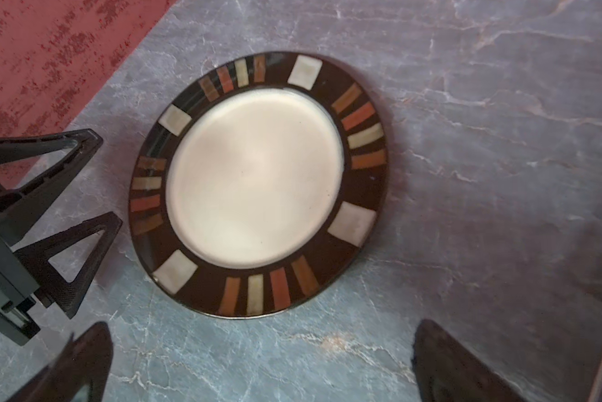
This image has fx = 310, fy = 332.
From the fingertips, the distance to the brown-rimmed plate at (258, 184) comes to 6.3 in.
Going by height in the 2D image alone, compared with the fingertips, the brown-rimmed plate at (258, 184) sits higher.
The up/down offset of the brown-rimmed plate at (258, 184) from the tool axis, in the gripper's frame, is 1.4 in down.
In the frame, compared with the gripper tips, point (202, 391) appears lower.
